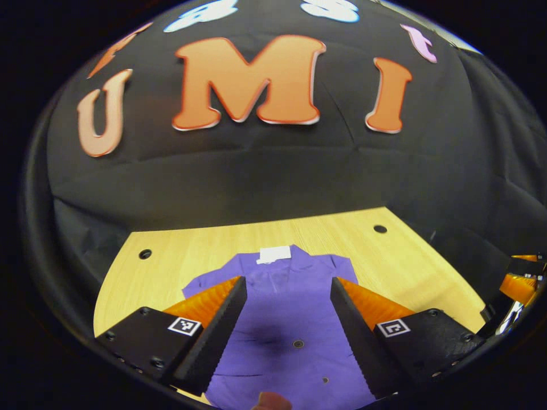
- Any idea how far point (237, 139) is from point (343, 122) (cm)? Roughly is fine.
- Around 27 cm.
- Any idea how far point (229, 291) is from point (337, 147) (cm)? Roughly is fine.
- Around 47 cm.
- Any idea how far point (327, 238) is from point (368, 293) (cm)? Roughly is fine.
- Around 46 cm.
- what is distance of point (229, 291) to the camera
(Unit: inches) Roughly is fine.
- Around 5 in.
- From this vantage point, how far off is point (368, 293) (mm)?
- Around 104 mm.
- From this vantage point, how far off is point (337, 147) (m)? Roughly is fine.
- Around 0.45 m.
